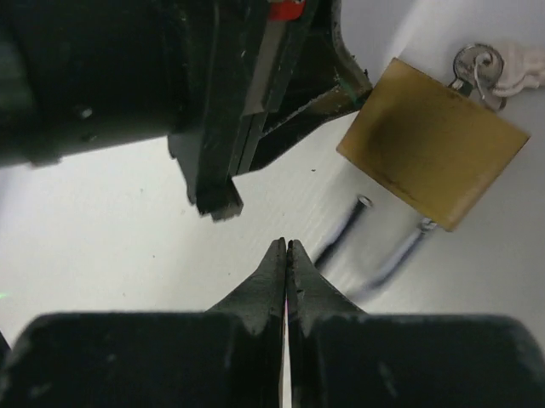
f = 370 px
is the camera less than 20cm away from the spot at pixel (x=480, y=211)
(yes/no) Yes.
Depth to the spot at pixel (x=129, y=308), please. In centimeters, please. Seen from the camera, the spot at pixel (x=129, y=308) lies at a depth of 29.9cm.
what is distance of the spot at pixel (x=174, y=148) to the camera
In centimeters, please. The z-distance from the camera to the spot at pixel (x=174, y=148) is 13.0cm.
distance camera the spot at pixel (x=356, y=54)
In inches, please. The spot at pixel (x=356, y=54) is at a depth of 7.5in.
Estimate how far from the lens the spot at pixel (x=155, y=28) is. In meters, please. From the viewpoint of this photo, the spot at pixel (x=155, y=28) is 0.083m away.
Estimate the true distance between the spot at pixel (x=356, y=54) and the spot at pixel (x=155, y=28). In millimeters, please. The spot at pixel (x=356, y=54) and the spot at pixel (x=155, y=28) are 133mm apart.
